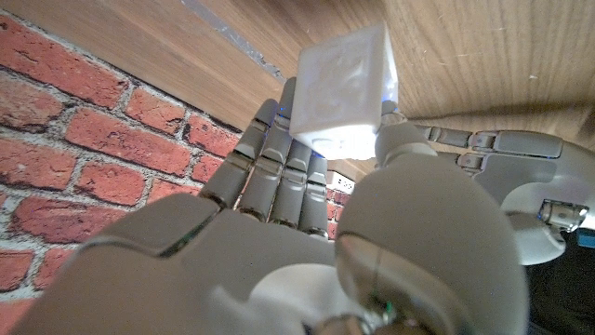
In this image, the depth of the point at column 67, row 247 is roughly 32.6 centimetres.
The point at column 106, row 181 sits 35.1 centimetres from the camera.
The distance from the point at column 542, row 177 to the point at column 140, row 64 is 52.5 centimetres.
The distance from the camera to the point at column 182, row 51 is 26.7 centimetres.
